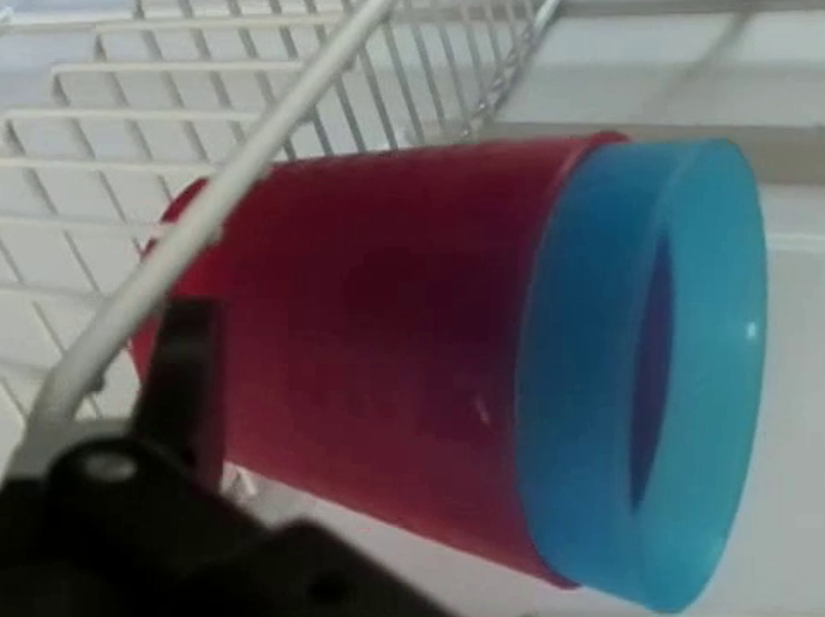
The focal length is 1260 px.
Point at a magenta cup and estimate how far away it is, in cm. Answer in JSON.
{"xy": [376, 341], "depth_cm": 19.6}
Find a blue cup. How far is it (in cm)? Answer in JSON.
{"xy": [584, 391], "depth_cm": 17.8}
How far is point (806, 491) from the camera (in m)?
0.25
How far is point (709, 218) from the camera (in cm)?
20.4
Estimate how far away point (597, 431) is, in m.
0.18
